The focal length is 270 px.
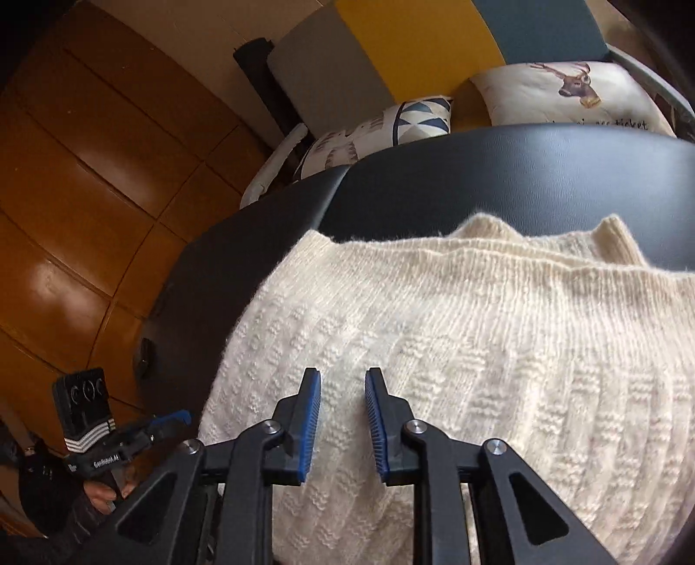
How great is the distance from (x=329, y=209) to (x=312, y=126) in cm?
76.6

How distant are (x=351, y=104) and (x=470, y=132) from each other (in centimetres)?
66.4

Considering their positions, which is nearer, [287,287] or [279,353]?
[279,353]

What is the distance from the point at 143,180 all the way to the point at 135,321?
61.8 centimetres

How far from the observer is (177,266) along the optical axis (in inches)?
32.49

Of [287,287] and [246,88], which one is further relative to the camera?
[246,88]

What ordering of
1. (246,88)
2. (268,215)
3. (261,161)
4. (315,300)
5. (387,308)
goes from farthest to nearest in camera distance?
(261,161), (246,88), (268,215), (315,300), (387,308)

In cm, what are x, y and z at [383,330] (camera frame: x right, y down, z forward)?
(2.2, 1.6, 14.0)

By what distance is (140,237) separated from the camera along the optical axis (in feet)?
2.86

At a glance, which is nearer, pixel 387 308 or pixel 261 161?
pixel 387 308

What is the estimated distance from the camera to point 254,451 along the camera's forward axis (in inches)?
2.41

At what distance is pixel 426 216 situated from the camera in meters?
0.23

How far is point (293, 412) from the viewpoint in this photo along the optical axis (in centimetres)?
8.1

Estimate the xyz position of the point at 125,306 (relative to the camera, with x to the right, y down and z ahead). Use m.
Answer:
(-0.888, 0.020, 0.829)

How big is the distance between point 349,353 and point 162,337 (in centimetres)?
61.4

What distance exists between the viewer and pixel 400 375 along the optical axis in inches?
4.66

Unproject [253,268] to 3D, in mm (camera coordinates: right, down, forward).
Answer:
(-132, -49, 381)

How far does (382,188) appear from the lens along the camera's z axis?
28.8 cm

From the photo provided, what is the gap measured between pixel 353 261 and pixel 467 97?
72.8cm

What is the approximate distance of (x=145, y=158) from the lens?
826mm

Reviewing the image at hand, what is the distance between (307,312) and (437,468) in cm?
13.7

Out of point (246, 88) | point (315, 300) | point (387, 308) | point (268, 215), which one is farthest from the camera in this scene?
point (246, 88)

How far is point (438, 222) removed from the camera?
0.21 meters
